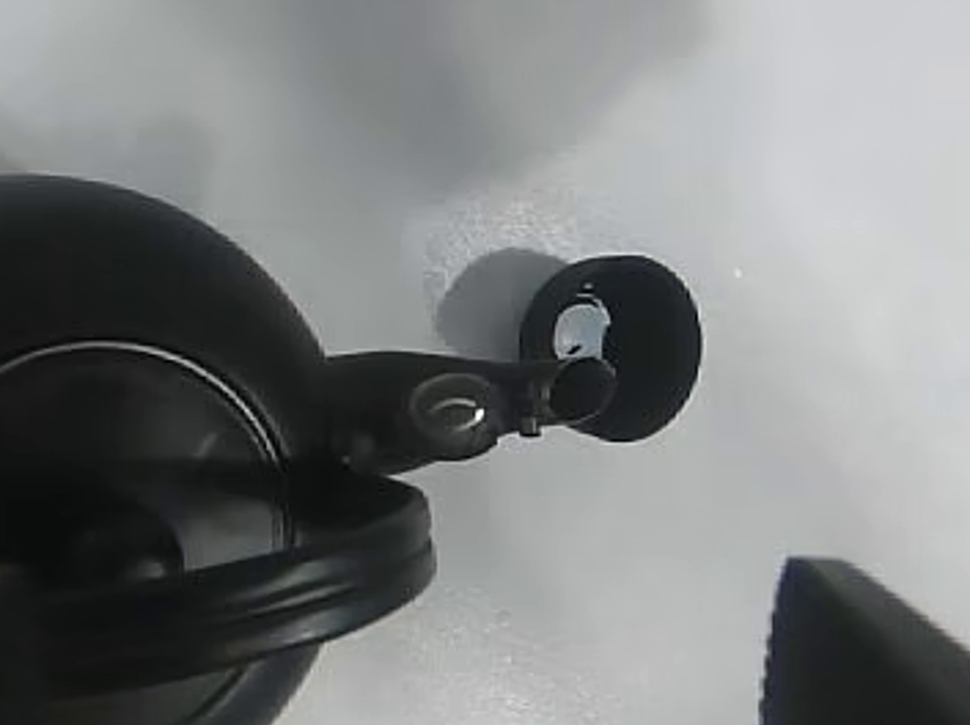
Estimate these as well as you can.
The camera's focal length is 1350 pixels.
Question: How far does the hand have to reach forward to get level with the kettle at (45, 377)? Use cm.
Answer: Close to 11.1cm.

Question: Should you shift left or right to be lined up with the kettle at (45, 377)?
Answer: Left, as far as I can tell.

